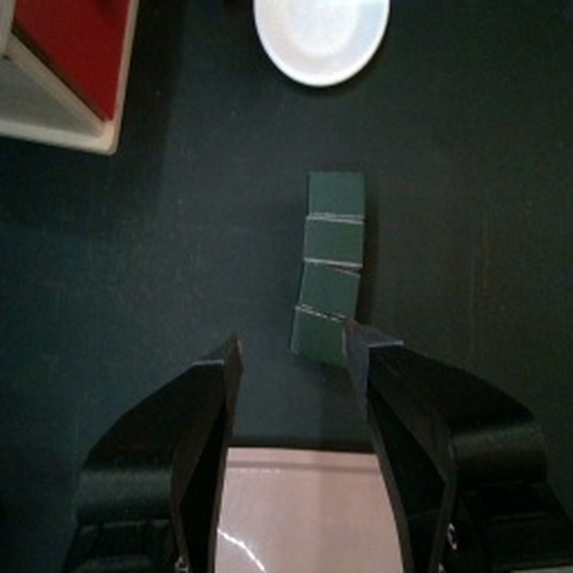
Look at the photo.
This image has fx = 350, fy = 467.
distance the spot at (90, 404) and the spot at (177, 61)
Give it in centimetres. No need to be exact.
It's about 22 centimetres.
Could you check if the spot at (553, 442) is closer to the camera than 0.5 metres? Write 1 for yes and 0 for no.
1
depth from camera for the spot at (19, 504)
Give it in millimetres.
274 millimetres, roughly.
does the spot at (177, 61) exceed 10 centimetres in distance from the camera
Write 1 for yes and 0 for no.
1
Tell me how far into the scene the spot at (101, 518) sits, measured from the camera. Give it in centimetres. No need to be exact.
Maybe 7 centimetres.
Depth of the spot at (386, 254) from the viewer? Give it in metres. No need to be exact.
0.26 metres or so.
